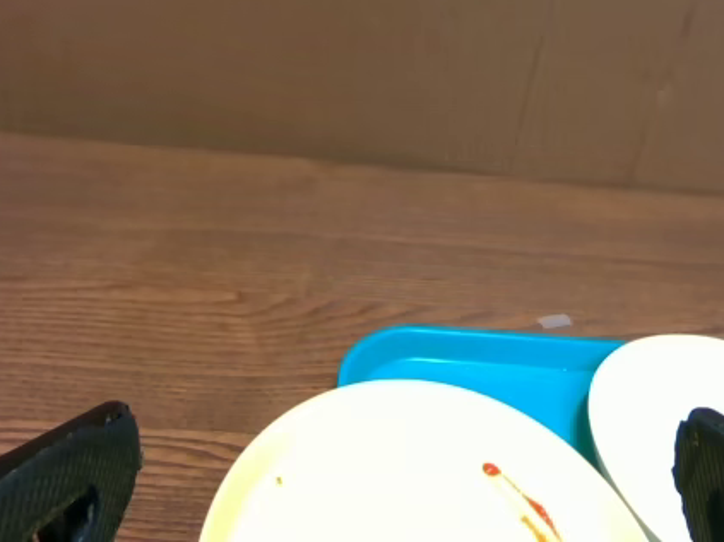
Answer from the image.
Report the depth value at the white plate at (362, 471).
(A) 13 cm
(B) 27 cm
(B)
Do I correct left or right to get aligned with the white plate at (362, 471)?
(A) right
(B) left
(B)
To have my jaws aim straight at the white plate at (362, 471), which way in my camera view: up or down?
(A) up
(B) down
(B)
